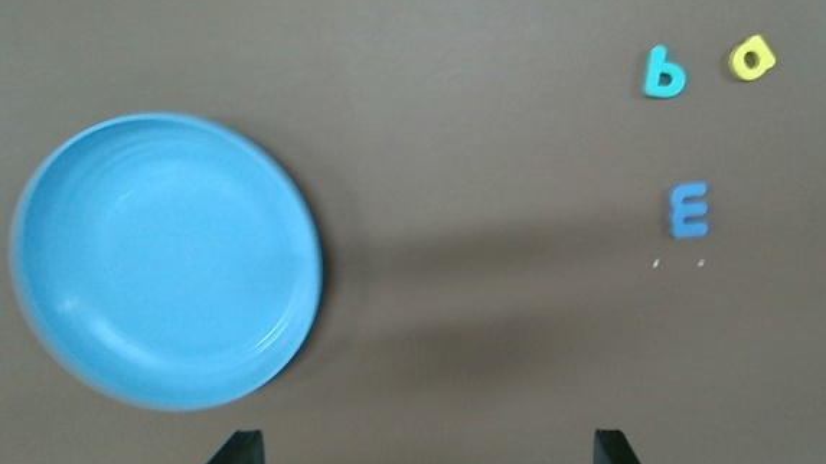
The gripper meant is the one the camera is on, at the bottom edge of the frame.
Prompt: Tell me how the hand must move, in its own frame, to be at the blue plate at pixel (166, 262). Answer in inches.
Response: left by 7.7 in, up by 0.8 in, forward by 8.6 in

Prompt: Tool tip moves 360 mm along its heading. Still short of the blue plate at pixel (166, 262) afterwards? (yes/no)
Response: no

